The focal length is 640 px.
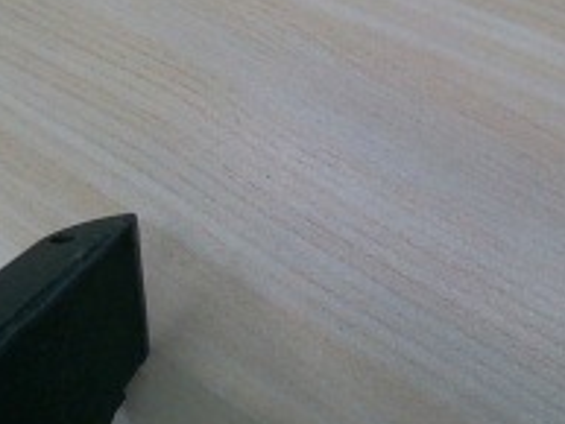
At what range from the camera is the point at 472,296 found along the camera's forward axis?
117 mm

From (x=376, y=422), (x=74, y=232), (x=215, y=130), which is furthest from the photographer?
(x=215, y=130)

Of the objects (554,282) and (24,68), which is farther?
(24,68)

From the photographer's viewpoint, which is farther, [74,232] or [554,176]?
[554,176]

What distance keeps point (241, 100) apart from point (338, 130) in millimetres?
23

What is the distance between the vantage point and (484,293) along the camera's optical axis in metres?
0.117

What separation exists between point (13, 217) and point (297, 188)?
2.35 inches

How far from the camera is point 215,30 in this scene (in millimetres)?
153

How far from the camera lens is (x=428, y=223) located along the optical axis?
0.407 feet

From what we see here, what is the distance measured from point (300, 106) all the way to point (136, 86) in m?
0.038

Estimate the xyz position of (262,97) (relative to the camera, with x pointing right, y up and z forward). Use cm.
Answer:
(-0.4, 2.5, 14.3)

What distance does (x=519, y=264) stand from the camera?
118 millimetres

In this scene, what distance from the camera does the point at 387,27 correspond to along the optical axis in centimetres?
14.5

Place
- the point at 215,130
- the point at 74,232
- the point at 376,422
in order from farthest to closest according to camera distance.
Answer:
the point at 215,130 → the point at 376,422 → the point at 74,232

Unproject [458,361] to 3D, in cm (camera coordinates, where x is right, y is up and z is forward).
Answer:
(3.2, -2.7, 11.3)

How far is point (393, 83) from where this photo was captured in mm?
138

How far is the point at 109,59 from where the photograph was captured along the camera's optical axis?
154mm

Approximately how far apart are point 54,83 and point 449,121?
91mm

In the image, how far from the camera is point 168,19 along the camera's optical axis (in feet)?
0.514

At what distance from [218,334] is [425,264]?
0.136ft

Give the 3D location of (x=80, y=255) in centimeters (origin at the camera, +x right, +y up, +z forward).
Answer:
(-2.4, -0.5, 8.2)
